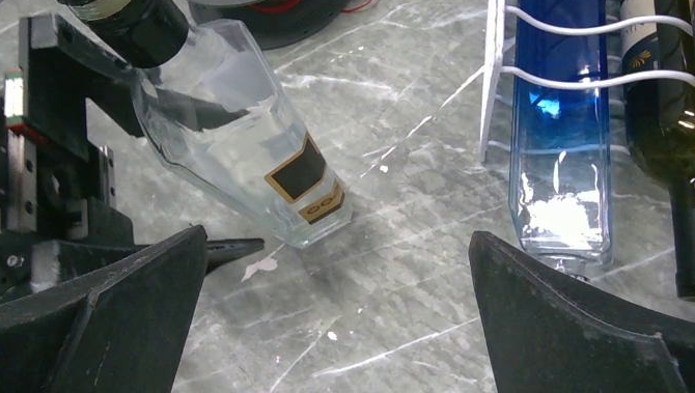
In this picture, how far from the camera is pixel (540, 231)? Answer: approximately 0.279 metres
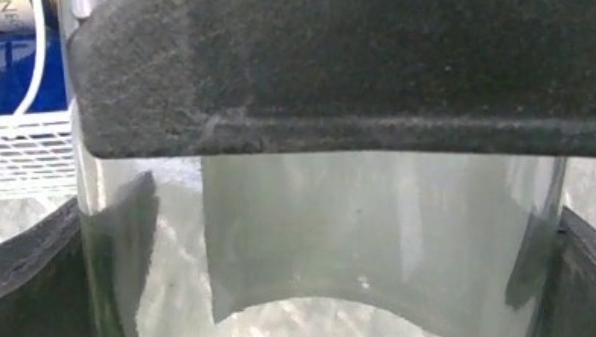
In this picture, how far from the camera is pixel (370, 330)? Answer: approximately 0.097 metres
